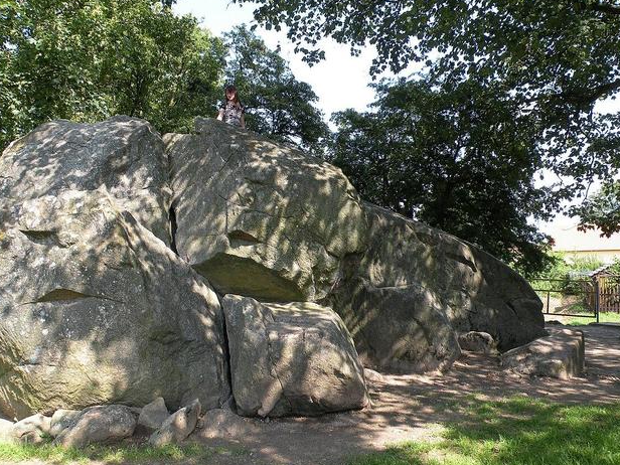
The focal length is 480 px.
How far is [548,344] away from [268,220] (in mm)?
4944

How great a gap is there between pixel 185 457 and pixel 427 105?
1193 centimetres

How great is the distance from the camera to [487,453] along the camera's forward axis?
4.41m

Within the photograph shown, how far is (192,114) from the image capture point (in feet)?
60.4

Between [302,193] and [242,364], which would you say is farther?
[302,193]

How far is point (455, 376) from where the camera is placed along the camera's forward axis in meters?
7.75

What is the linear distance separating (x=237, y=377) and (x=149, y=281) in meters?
1.56

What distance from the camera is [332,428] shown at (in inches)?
216

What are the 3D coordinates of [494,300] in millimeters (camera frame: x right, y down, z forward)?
(3983, 1466, 10489)

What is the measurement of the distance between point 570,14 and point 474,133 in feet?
13.9

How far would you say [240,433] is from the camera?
17.3ft

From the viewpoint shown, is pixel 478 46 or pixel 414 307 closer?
pixel 414 307

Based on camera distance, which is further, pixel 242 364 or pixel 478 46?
pixel 478 46

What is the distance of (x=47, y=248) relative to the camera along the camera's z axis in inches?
218

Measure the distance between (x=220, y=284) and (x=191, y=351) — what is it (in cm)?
180

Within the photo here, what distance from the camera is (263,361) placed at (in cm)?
570

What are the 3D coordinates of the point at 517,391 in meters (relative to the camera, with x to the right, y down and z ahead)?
(2.91, 2.22, 6.80)

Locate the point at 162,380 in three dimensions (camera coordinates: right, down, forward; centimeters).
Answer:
(-170, 171, 554)

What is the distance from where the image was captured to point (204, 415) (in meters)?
5.53

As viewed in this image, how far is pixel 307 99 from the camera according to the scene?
19.1 m

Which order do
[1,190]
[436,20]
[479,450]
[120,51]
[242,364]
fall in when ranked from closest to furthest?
1. [479,450]
2. [242,364]
3. [1,190]
4. [436,20]
5. [120,51]

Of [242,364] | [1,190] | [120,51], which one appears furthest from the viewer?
[120,51]

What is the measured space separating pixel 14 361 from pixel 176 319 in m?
1.74
